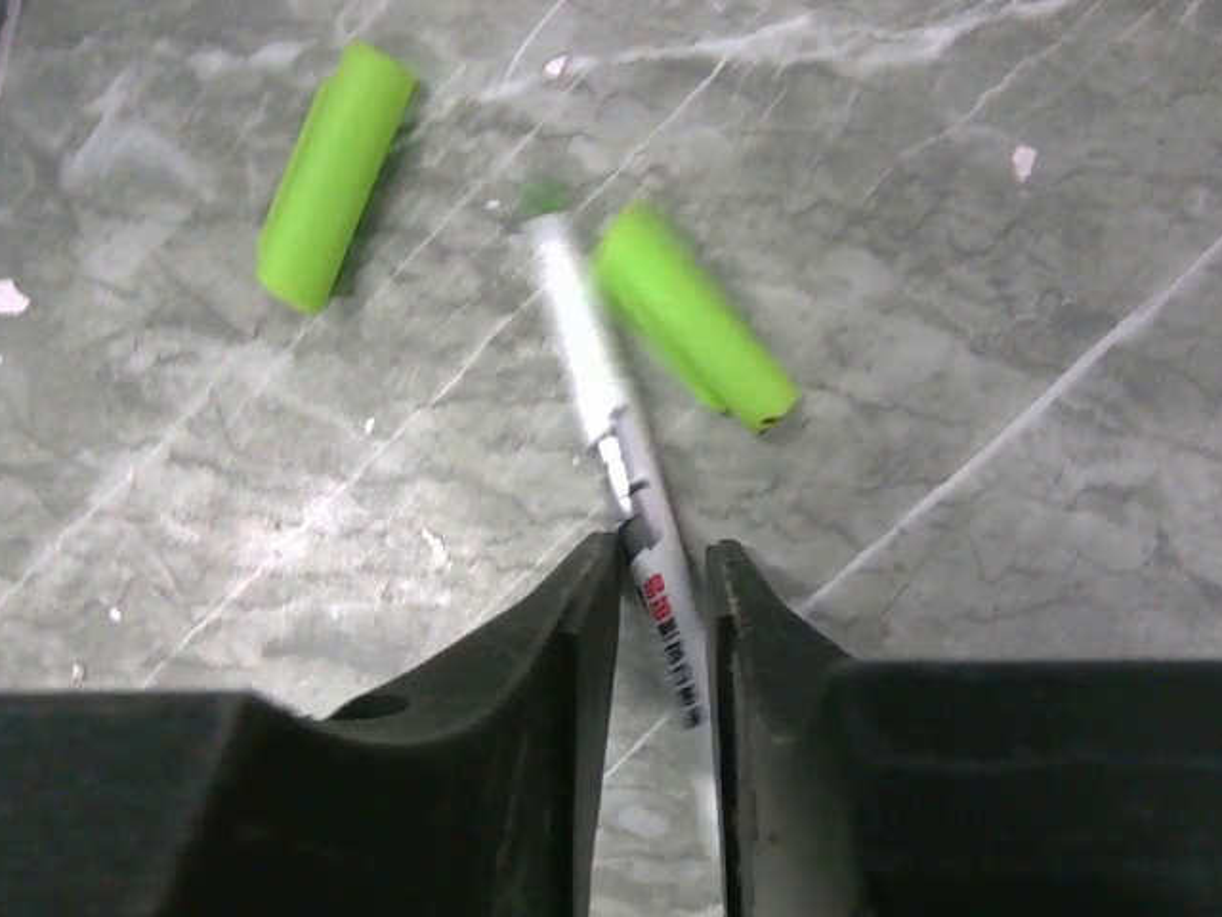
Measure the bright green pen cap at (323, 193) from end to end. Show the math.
Physical size ~ 4.2 cm
Edges: (281, 298), (380, 52)
Apparent size = sqrt((380 - 281)**2 + (298 - 52)**2) = 265 px
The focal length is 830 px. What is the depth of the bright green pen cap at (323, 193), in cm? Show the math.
Depth = focal length * physical size / apparent size = 830 * 4.2 / 265 = 13.2 cm
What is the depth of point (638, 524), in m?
0.15
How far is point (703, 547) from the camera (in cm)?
15.3
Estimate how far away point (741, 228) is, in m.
0.14
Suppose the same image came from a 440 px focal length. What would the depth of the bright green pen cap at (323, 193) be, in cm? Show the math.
Depth = focal length * physical size / apparent size = 440 * 4.2 / 265 = 7.0 cm
